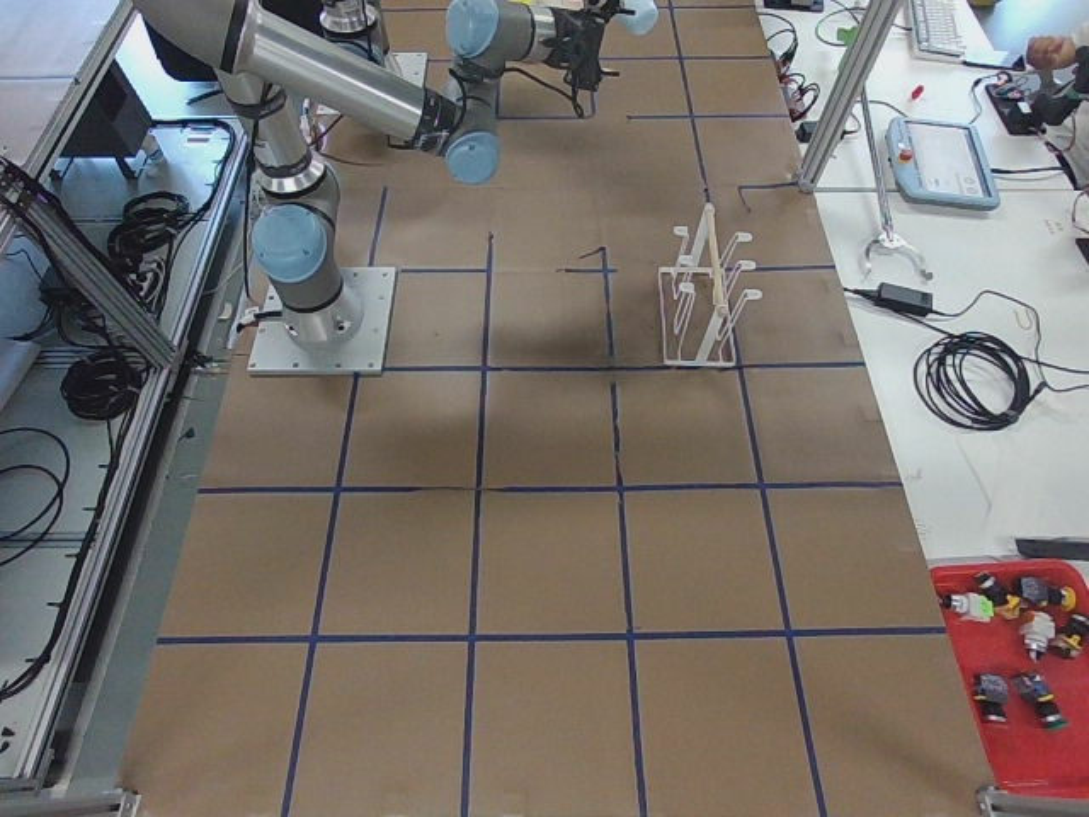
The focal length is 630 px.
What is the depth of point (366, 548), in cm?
101.3
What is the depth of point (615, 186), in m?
1.418
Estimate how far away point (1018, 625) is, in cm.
100.3
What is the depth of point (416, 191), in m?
1.414
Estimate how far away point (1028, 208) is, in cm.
147.3
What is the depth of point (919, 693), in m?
0.898
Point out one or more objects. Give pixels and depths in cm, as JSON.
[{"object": "red parts tray", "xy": [1009, 620], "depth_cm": 100.9}, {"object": "grey claw tool", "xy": [887, 240], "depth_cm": 140.9}, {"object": "teach pendant tablet", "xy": [933, 162], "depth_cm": 151.7}, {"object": "black power adapter", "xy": [897, 295], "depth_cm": 133.0}, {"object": "aluminium frame post", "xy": [877, 33], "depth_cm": 109.9}, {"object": "white keyboard", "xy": [935, 34], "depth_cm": 176.7}]
